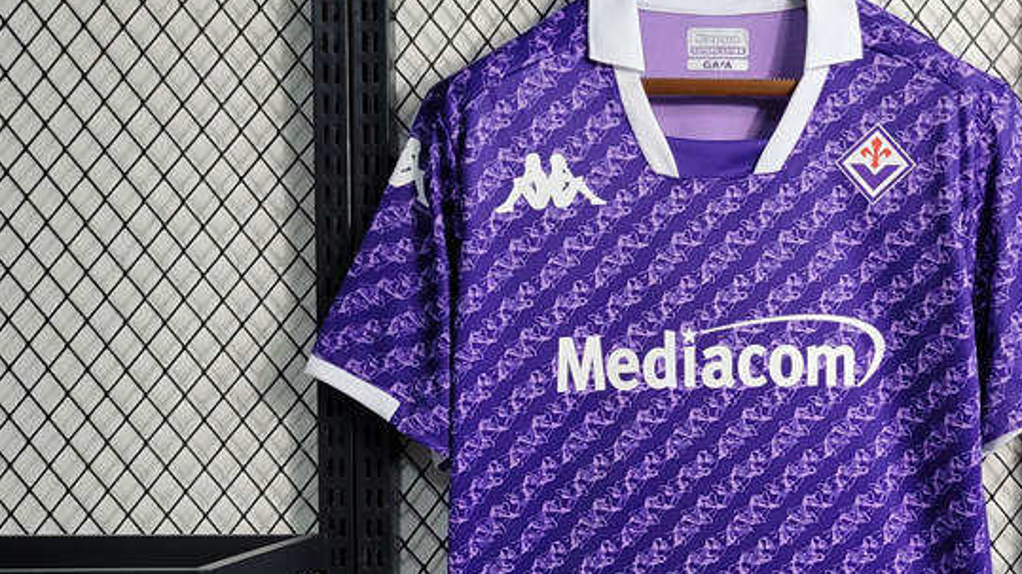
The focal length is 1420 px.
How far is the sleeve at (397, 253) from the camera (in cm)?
110.5
